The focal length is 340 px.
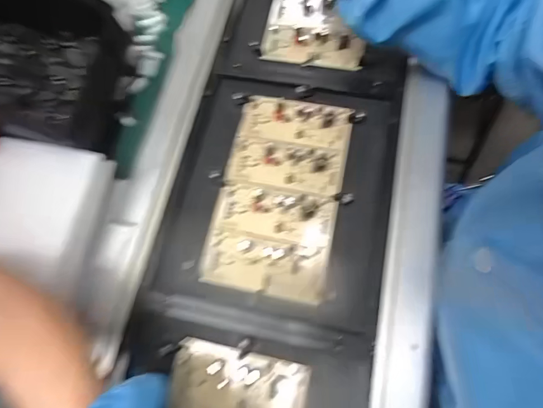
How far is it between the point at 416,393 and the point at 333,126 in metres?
0.281

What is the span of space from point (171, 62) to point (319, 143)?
0.217 m

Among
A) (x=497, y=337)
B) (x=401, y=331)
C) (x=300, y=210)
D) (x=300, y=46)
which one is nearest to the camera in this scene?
(x=497, y=337)

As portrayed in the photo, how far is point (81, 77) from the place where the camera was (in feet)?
1.233

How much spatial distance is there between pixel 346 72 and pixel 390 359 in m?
0.325

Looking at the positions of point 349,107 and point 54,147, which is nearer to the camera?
point 54,147

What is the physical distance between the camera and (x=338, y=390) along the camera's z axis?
33.9 cm

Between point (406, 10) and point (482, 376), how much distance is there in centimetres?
30.6

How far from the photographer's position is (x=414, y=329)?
0.314 m

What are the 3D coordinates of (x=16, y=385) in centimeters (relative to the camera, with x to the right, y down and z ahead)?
(-17.0, 12.1, 23.3)

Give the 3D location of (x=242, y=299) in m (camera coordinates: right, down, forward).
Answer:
(-0.028, 0.096, 0.343)

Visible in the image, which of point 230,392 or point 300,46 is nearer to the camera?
point 230,392

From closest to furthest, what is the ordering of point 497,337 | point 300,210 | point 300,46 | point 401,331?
point 497,337 → point 401,331 → point 300,210 → point 300,46

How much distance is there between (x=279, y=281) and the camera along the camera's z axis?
34.8cm

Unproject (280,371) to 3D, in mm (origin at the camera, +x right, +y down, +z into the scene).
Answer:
(9, 159, 322)

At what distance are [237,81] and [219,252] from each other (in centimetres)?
21.1

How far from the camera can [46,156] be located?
320mm

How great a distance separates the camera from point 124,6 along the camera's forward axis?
44.4cm

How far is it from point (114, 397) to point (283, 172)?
0.255 meters

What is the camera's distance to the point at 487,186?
29.0 centimetres

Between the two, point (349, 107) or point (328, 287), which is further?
point (349, 107)

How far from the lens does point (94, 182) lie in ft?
1.111

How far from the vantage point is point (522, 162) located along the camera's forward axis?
256mm
